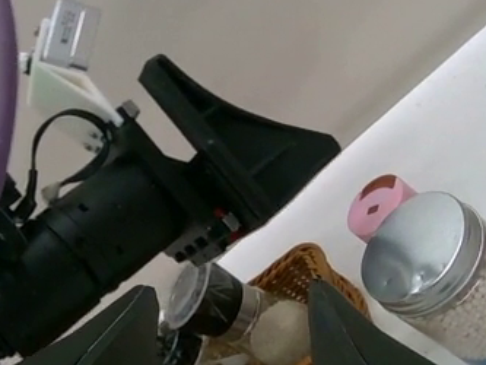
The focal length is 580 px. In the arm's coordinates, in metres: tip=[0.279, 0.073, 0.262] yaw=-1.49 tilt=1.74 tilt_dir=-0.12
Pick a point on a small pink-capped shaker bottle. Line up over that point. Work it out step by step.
Small pink-capped shaker bottle: at (386, 193)
Spot straight below the gripper: below the picture
Gap right in the picture ≈ -0.014 m
Gap up in the picture ≈ 0.201 m
Picture right, in the arm's axes = (cos(yaw), sin(yaw)) = (cos(-1.49), sin(-1.49)) = (0.081, -0.997)
Picture up, in the arm's axes = (-sin(yaw), cos(yaw)) = (0.997, 0.081)
Move = gap right × picture right + gap up × picture up = -0.014 × (0.081, -0.997) + 0.201 × (0.997, 0.081) = (0.199, 0.030) m
Target = tip + move = (0.279, 0.073) + (0.199, 0.030) = (0.478, 0.103) m
Length of the move = √(0.199² + 0.030²) = 0.201 m
Already lined up (within 0.02 m)? 0.201 ≥ 0.02, so no
